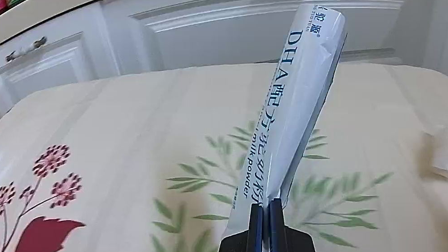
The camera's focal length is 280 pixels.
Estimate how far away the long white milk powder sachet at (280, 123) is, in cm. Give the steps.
True span ≈ 2.5 cm
Opposite edges: (259, 116), (310, 133)
Apparent span = √((310 - 259)² + (133 - 116)²) = 54 px
Depth = focal length · true span / apparent span = 280 · 2.5 / 54 = 13.0 cm
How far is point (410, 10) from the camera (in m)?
0.60
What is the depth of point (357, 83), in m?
0.32
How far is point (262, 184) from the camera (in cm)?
12.2
